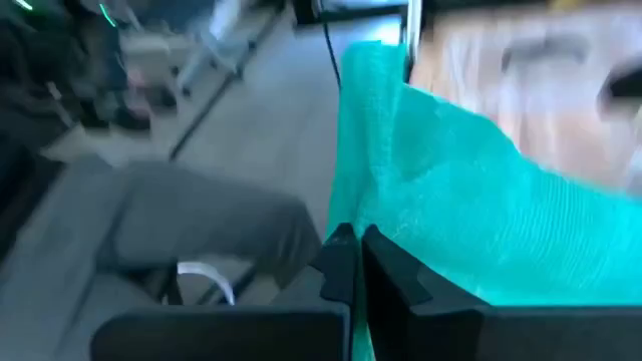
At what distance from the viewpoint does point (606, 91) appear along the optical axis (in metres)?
0.188

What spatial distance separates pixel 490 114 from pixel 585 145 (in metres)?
0.109

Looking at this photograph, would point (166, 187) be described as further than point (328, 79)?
No

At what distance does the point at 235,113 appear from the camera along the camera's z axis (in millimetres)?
1963

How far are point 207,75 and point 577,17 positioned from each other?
7.506ft

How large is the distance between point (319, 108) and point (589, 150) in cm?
150.1

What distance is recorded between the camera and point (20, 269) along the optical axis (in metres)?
0.436

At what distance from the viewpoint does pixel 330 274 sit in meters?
0.071

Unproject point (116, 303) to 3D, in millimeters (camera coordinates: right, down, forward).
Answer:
(-318, 184, 489)

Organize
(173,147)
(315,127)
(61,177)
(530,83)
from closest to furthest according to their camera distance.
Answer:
(530,83) < (61,177) < (315,127) < (173,147)

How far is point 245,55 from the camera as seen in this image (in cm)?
239.8

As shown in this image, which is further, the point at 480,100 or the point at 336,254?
the point at 480,100

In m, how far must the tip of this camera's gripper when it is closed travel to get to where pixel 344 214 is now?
0.010

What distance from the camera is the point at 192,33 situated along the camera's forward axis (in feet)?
6.948

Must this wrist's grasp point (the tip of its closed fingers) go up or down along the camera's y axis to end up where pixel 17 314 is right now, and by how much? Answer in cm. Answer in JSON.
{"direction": "down", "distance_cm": 15.4}

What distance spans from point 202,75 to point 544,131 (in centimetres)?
240.3

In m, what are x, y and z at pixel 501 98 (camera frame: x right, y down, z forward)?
(0.236, -0.112, 0.435)

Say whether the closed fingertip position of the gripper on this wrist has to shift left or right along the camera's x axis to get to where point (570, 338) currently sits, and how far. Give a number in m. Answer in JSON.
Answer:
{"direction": "right", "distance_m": 0.017}

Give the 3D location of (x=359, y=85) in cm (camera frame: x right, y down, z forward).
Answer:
(1.2, -3.5, 11.8)

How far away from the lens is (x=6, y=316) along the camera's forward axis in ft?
1.367

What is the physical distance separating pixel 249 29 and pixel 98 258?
262.4cm

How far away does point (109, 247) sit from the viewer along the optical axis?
20.52 inches

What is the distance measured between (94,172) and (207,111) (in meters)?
1.618

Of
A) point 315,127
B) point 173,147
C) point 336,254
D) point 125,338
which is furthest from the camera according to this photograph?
point 173,147

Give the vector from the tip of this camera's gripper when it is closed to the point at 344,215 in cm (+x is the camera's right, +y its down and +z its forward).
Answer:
(-0.4, -0.7, 0.5)

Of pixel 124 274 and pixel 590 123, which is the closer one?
pixel 590 123

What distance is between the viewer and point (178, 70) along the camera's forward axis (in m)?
2.457
